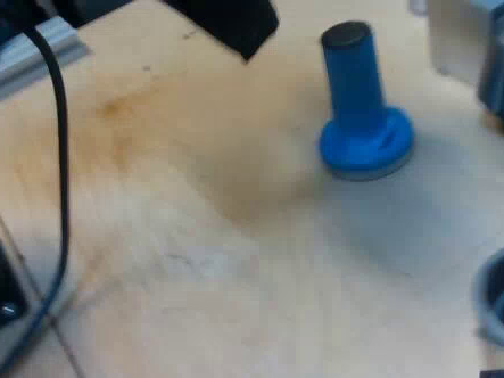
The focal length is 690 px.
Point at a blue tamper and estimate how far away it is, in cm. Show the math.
Pixel: (366, 141)
Opposite edges: (366, 24), (366, 179)
Size in pixels = 179 - 24 = 155 px
True size: about 7.5 cm
Distance from the camera = focal length * true size / size in pixels = 690 * 7.5 / 155 = 33.4 cm
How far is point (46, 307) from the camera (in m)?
0.359
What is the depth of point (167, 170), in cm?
41.4
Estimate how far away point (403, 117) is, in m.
0.367
